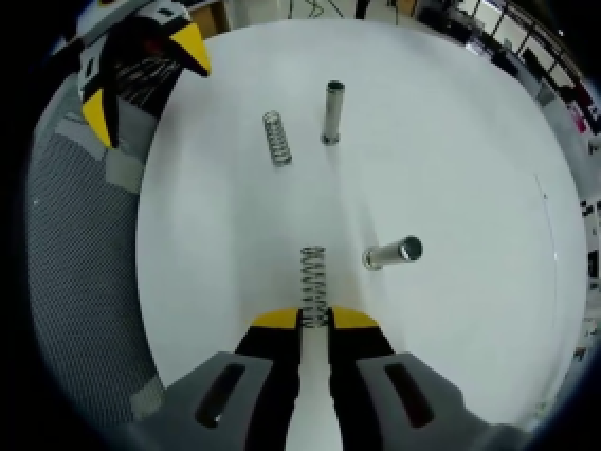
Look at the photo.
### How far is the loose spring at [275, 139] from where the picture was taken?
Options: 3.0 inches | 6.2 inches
6.2 inches

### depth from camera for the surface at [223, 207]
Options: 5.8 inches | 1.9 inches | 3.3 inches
5.8 inches

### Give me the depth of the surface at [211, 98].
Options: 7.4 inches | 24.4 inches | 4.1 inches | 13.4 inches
7.4 inches

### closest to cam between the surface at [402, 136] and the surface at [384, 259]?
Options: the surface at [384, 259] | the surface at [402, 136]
the surface at [384, 259]

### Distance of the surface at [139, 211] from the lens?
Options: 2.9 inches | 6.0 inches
6.0 inches

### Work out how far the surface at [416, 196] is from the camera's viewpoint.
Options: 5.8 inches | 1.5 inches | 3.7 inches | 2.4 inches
5.8 inches

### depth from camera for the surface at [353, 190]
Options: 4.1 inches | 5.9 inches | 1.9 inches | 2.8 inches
5.9 inches

